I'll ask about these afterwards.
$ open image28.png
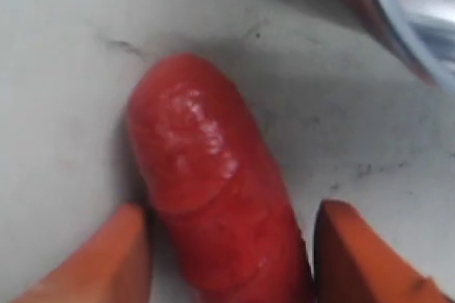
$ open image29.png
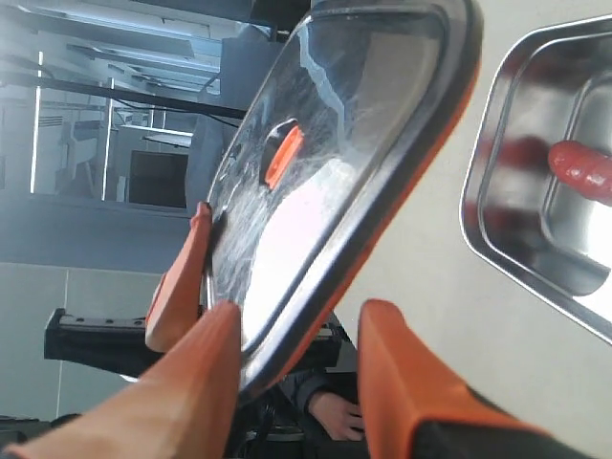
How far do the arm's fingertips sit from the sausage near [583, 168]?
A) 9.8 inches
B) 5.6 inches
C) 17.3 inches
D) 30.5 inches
A
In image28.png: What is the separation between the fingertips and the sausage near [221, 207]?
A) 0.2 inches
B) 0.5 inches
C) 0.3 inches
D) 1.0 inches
D
